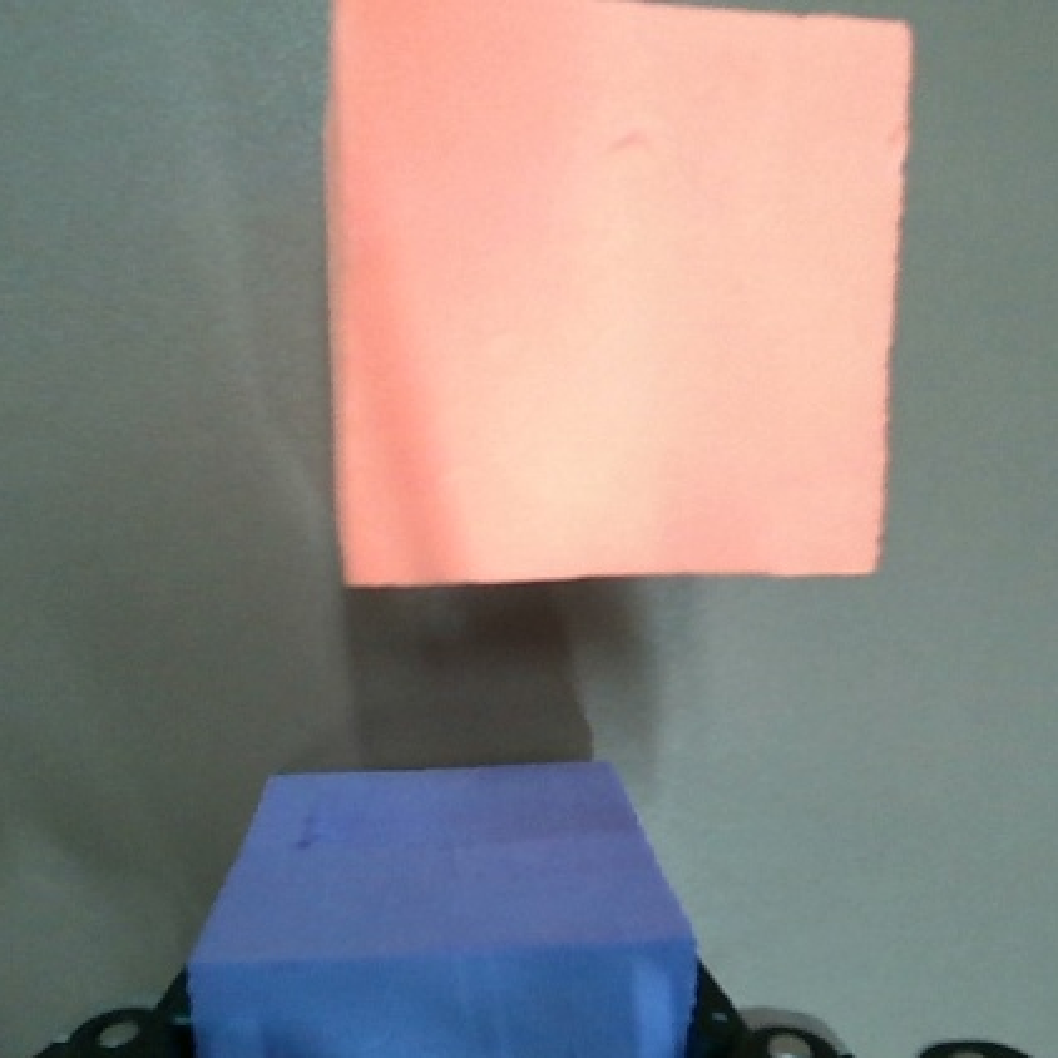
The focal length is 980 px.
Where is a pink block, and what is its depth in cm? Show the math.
Position in the image: (615, 214)
Endpoints: (332, 293), (893, 293)
Apparent size = 893 − 332 = 561 px
Physical size ≈ 6.1 cm
Depth = focal length × physical size ÷ apparent size = 980 × 6.1 ÷ 561 = 10.7 cm
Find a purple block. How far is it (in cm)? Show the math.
Position in the image: (442, 966)
Endpoints: (189, 982), (693, 982)
Apparent size = 693 − 189 = 504 px
Physical size ≈ 5.8 cm
Depth = focal length × physical size ÷ apparent size = 980 × 5.8 ÷ 504 = 11.3 cm
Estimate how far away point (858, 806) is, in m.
0.19
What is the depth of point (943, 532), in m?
0.18
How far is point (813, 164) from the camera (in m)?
0.10
